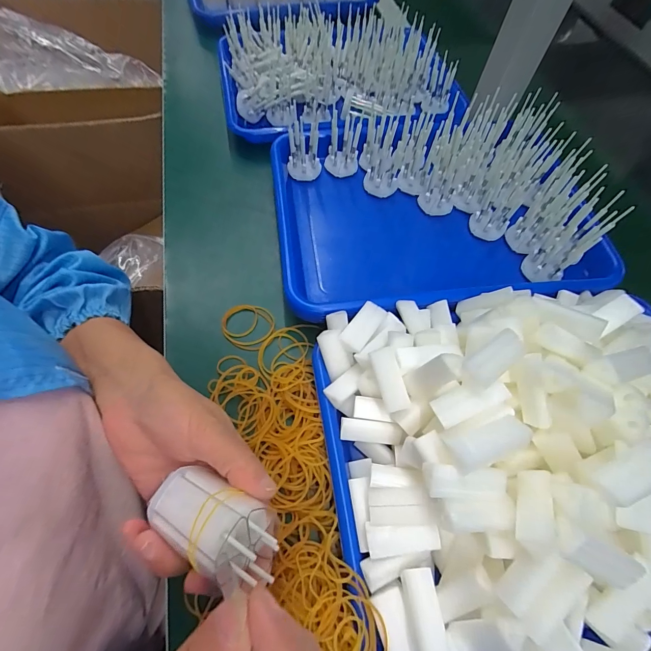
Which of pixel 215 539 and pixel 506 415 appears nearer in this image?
pixel 215 539

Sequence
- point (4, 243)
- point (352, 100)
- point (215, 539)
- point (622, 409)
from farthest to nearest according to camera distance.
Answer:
point (352, 100) → point (4, 243) → point (622, 409) → point (215, 539)

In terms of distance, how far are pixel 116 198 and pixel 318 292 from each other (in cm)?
58.3

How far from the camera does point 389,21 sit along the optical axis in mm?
679

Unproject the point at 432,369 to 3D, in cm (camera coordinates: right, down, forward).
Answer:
(6.9, 2.8, 22.5)

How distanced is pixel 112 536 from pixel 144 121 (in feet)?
1.936

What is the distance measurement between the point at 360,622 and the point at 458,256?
336 mm

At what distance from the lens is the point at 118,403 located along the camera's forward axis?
8.64 inches

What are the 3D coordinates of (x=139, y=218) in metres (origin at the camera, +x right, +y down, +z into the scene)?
(-0.387, -0.223, 0.724)

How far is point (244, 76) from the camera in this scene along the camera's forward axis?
19.17 inches

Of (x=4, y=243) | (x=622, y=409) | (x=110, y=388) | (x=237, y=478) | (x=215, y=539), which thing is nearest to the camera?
(x=215, y=539)

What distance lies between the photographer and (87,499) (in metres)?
0.212

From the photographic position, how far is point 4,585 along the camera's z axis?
0.158 meters

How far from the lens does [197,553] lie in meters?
0.155

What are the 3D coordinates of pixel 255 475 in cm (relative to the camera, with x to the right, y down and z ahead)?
(-3.7, 7.9, 18.3)

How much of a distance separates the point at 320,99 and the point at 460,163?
226mm

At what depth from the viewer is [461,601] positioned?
20.5cm

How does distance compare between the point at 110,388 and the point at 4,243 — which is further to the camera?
the point at 4,243

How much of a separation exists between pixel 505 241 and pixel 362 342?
0.709 ft

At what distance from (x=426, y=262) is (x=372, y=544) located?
279 millimetres

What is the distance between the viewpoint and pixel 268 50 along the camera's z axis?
0.489 m

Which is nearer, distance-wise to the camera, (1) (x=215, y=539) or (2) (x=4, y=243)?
(1) (x=215, y=539)

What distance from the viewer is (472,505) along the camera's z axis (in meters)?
0.198
